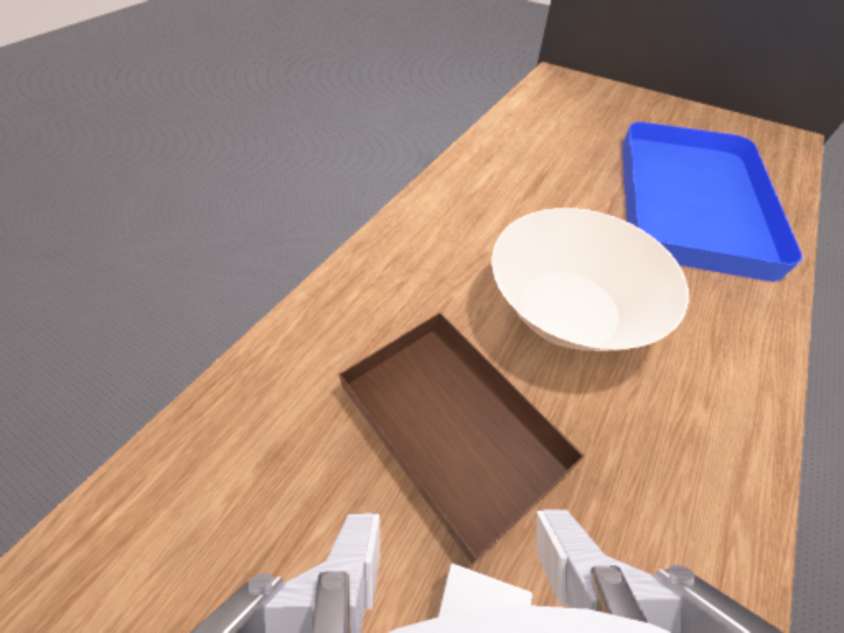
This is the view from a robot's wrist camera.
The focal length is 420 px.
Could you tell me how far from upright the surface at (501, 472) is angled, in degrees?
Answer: 90°
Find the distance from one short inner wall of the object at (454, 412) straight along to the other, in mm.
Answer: 222mm
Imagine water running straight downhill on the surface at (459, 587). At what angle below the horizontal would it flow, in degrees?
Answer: 0°
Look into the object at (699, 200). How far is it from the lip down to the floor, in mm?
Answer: 33mm
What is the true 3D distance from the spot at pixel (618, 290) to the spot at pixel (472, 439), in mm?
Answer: 294mm
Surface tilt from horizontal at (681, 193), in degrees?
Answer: 0°
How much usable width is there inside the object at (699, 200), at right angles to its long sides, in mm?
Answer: 217mm
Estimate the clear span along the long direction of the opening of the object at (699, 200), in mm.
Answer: 343mm
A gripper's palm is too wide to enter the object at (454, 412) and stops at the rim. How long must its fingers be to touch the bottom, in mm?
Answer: 29mm
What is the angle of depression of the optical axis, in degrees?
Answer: 53°
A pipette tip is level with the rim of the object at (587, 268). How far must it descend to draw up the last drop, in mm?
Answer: 74mm
